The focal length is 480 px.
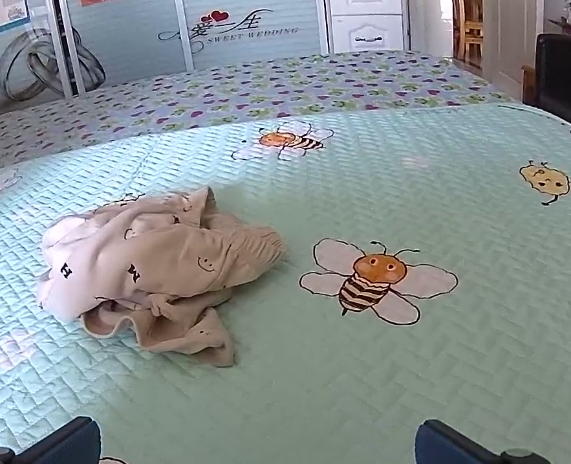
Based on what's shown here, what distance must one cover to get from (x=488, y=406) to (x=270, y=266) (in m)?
0.217

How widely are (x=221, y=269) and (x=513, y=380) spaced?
0.786 feet

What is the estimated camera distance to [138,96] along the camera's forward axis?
1.336 meters

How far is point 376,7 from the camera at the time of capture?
224.1 cm

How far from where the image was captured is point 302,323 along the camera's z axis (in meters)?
0.386

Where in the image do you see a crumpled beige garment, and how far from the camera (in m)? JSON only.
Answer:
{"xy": [156, 274], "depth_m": 0.361}

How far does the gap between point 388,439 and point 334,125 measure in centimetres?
64.0

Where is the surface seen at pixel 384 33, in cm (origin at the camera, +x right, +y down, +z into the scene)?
(50.6, -102.8, 230.8)

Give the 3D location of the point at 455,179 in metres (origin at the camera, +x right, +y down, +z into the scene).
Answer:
(0.217, -0.072, 0.595)

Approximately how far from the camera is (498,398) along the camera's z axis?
0.295 metres

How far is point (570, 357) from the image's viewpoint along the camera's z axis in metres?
0.317

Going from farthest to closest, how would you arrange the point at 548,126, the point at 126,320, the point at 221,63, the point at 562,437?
the point at 221,63
the point at 548,126
the point at 126,320
the point at 562,437

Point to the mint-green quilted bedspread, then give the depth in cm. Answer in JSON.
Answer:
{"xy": [549, 339], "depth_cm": 33.7}

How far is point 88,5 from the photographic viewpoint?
7.208ft

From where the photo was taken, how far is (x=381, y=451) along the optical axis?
272 mm

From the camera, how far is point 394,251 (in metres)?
0.466

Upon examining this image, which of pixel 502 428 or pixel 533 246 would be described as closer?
pixel 502 428

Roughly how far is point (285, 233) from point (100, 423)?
0.281 m

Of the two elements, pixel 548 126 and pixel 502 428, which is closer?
pixel 502 428
